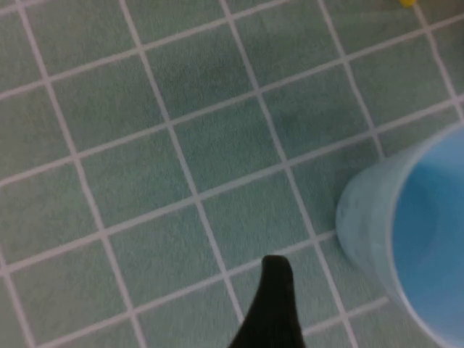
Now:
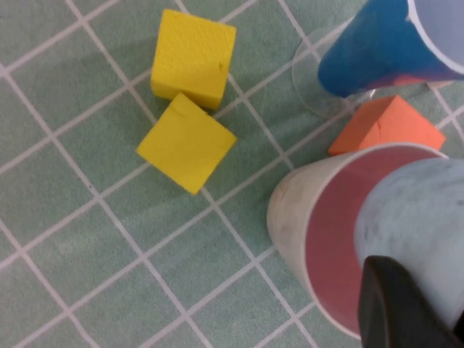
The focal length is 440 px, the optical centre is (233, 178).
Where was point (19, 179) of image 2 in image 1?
out of view
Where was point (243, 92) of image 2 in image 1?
out of view
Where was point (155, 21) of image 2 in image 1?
out of view
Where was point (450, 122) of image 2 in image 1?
out of view
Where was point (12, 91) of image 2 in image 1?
out of view
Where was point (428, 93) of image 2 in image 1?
out of view
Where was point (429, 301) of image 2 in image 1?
on the gripper
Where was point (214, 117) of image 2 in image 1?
out of view
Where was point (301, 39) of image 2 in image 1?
out of view
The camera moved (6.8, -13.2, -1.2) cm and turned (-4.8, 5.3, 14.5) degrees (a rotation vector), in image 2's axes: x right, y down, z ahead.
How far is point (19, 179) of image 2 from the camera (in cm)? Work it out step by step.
Same point in image 1: out of view, so can't triangulate
Estimated depth ≈ 23.7 cm
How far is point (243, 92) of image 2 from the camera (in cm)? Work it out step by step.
Same point in image 1: out of view, so can't triangulate
Estimated depth ≈ 25.8 cm
